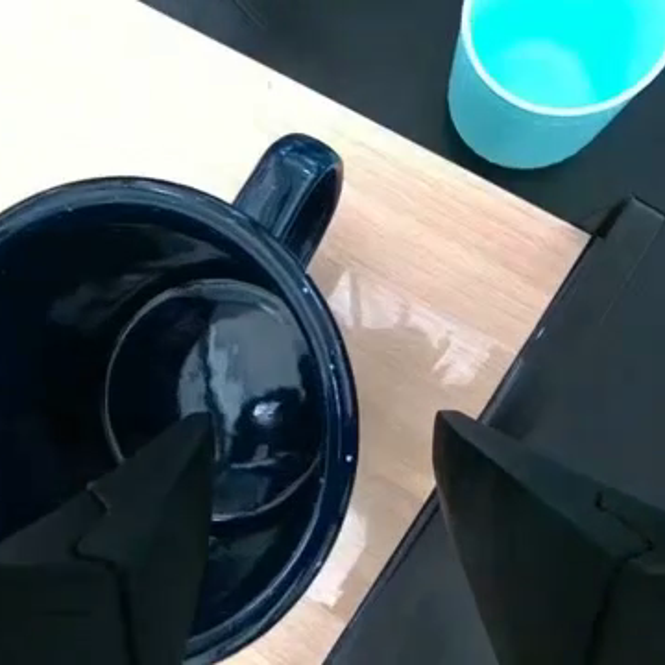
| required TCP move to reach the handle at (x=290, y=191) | left: 0.6 centimetres / up: 3.9 centimetres / forward: 5.7 centimetres |
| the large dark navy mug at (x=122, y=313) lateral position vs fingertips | left: 5.6 centimetres |
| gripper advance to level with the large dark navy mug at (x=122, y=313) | 7.8 centimetres |
